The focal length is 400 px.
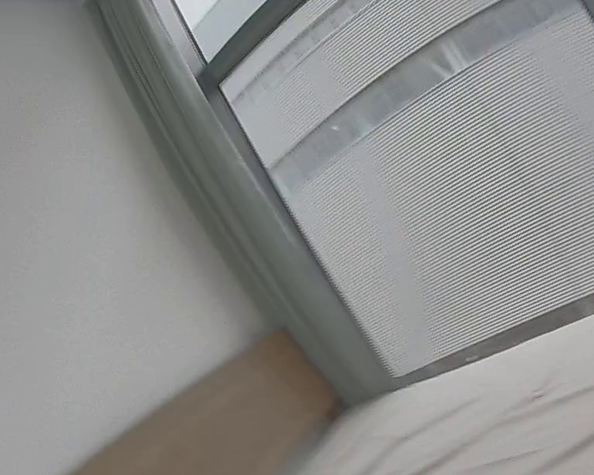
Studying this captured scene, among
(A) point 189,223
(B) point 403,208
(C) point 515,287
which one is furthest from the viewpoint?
(A) point 189,223

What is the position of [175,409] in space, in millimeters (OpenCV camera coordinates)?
(-415, 512, 1245)

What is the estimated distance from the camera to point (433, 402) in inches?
44.82

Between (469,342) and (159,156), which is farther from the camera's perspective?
(159,156)

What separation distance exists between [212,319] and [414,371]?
85.4cm

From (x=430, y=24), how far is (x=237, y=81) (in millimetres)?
866

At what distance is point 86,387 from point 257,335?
2.443ft

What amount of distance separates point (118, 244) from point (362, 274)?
0.944 m

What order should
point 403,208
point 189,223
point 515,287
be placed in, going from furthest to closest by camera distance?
point 189,223
point 403,208
point 515,287

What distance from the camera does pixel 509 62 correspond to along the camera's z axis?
1.256m

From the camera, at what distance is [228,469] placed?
118.5 cm

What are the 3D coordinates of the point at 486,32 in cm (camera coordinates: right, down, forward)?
(57.6, -74.5, 128.6)

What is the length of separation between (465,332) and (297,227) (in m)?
0.844

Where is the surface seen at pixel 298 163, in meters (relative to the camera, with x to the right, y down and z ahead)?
(0.002, -0.309, 1.778)

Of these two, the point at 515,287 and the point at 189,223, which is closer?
the point at 515,287

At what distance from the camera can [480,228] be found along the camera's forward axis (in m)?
1.367

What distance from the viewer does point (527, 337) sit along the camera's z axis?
1.266m

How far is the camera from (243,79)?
1876 millimetres

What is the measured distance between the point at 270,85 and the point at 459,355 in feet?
4.503

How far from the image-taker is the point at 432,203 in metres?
1.466

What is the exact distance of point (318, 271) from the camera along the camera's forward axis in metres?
1.703

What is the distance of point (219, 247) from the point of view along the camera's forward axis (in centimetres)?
184.2

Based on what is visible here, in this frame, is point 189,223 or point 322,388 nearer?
point 322,388
